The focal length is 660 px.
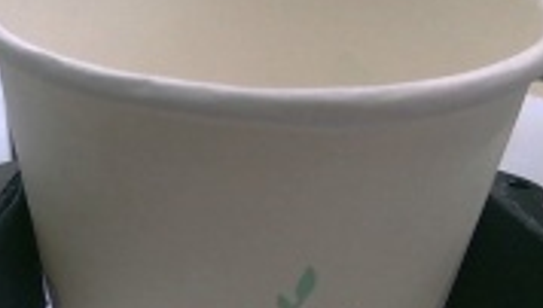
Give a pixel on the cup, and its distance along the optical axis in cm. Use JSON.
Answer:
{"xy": [266, 248], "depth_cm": 6.4}

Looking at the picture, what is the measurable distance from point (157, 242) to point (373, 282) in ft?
0.075

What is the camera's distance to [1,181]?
8.8cm

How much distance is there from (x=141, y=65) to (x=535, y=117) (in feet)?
1.614

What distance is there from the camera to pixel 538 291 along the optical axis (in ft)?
0.258

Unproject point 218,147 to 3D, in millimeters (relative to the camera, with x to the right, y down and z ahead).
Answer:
(-5, 0, 58)

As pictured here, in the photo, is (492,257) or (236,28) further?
(236,28)

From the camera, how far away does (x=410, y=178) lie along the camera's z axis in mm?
65

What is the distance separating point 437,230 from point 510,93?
0.052 feet

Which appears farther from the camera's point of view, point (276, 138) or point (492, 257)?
point (492, 257)

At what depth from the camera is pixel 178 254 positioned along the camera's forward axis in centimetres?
6.5

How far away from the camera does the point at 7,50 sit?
63 mm

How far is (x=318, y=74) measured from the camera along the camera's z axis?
4.44 inches

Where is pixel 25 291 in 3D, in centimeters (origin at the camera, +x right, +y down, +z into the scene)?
(-3.3, 1.8, 8.4)

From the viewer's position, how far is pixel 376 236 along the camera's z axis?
0.219 ft

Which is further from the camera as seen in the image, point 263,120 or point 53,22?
point 53,22

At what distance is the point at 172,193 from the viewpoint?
0.062m

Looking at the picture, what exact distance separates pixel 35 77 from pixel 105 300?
0.088ft
